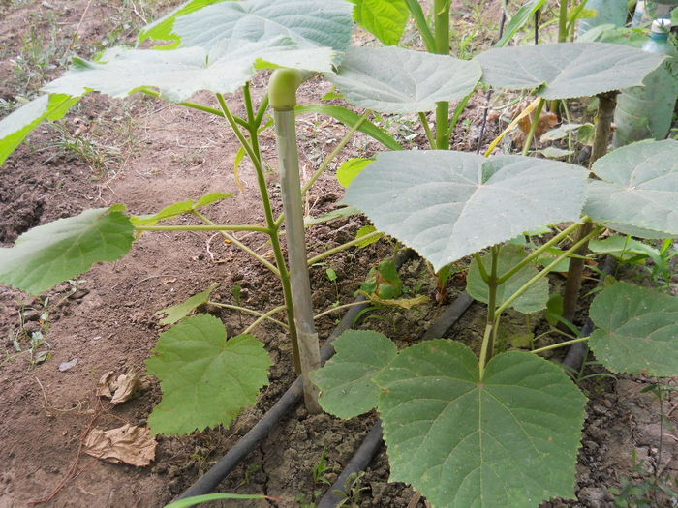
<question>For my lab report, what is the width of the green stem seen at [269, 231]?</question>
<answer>I'd put it at 1.2 cm.</answer>
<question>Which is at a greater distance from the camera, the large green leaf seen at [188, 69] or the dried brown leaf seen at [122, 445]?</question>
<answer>That's the dried brown leaf.</answer>
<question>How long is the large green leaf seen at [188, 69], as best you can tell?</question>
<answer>Approximately 27.1 cm.</answer>
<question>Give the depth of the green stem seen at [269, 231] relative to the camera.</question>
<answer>99.0 cm, roughly.</answer>
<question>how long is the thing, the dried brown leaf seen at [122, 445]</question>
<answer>around 9.2 cm</answer>
